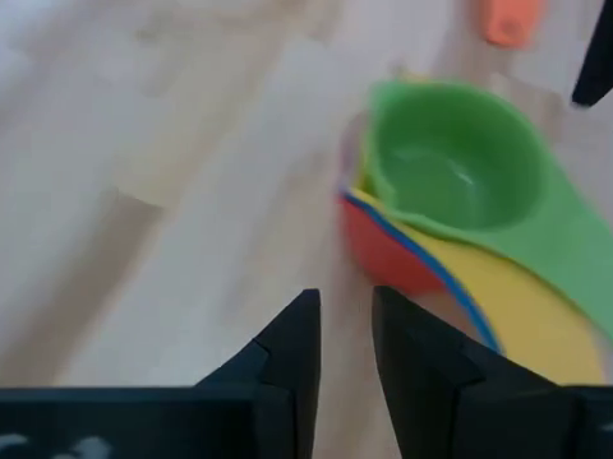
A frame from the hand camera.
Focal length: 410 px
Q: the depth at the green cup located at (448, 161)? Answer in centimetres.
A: Roughly 19.4cm.
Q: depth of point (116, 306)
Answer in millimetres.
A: It's about 191mm away.
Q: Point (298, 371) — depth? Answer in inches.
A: Approximately 2.5in.
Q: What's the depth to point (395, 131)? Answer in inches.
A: Point (395, 131) sits about 7.2in away.
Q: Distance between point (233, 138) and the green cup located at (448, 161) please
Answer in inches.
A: It comes to 4.7in.
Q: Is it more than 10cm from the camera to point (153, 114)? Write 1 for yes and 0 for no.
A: 1
